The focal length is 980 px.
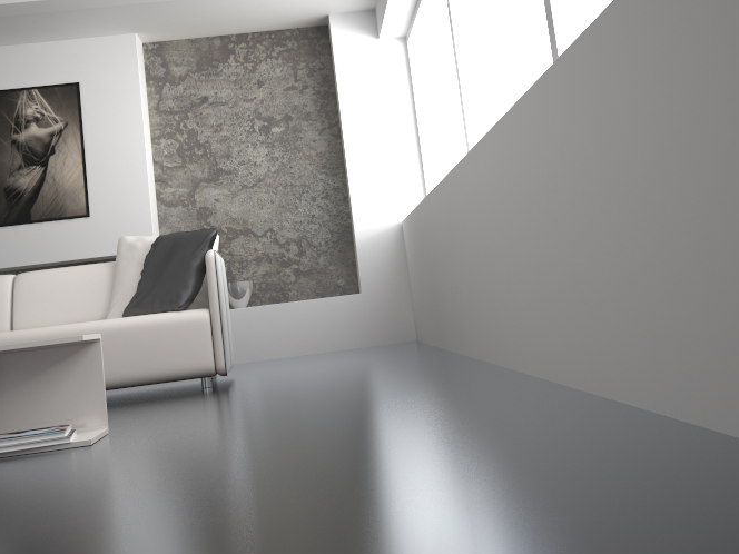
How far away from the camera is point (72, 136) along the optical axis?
712cm

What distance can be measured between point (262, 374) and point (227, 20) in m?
2.99

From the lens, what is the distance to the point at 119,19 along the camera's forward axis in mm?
6808

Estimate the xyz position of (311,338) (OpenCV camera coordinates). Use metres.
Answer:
(-0.42, 0.44, 7.17)

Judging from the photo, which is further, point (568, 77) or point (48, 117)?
point (48, 117)

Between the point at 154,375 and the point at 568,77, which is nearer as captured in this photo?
the point at 568,77

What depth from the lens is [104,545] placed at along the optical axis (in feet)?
4.96

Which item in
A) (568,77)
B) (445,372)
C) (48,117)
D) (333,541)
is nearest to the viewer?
(333,541)

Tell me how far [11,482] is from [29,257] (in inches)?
198

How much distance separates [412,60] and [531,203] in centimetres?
444

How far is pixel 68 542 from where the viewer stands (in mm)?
1570

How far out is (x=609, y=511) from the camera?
1.31m

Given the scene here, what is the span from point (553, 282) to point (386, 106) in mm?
4596

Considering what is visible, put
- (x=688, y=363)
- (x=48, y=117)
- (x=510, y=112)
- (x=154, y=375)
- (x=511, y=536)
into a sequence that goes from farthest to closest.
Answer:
(x=48, y=117), (x=154, y=375), (x=510, y=112), (x=688, y=363), (x=511, y=536)

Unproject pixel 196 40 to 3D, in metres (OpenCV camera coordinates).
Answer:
(-1.35, -1.83, 7.47)

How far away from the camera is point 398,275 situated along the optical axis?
7.22 meters

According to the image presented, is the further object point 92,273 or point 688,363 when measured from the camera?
point 92,273

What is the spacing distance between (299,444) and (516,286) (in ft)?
4.21

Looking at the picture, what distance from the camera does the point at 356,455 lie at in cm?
207

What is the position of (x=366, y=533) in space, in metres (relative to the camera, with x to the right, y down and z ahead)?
(0.00, 0.34, 1.37)

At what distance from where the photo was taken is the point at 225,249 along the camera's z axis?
7.44 metres

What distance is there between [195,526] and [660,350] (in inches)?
39.9

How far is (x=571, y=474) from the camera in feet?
5.20
